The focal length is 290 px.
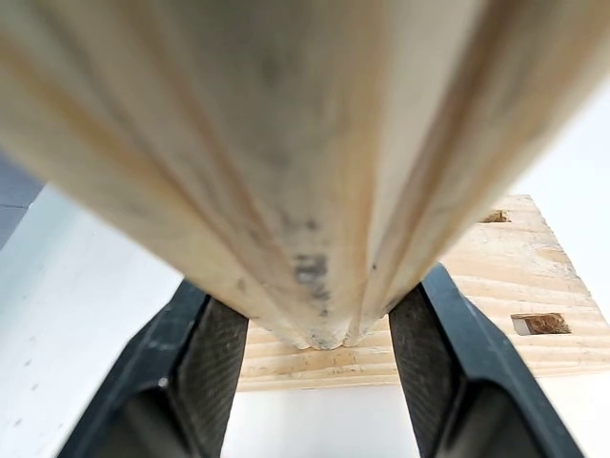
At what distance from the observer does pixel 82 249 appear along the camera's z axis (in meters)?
0.212

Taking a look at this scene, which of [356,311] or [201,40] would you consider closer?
[201,40]

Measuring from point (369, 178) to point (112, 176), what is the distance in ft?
0.135

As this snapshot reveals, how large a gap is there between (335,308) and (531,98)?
0.056 m

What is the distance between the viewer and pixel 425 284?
6.8 centimetres

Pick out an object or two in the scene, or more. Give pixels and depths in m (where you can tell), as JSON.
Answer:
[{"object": "board", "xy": [515, 305]}, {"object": "leg", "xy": [287, 144], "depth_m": 0.043}]

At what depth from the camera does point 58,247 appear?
0.695 feet

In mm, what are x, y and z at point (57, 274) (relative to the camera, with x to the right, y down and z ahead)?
(-176, 24, 202)

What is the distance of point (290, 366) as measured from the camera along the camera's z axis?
0.137 metres

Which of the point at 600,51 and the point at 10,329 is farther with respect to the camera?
the point at 10,329

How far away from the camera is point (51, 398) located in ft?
0.540

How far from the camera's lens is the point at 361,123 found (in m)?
0.041

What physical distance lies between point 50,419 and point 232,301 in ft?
0.576

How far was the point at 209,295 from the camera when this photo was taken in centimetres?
6.7

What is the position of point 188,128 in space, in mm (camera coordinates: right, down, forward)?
(-17, -16, 42)

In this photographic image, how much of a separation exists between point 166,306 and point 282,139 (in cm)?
4.7

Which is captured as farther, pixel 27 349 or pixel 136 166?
pixel 27 349

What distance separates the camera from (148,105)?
0.040 metres
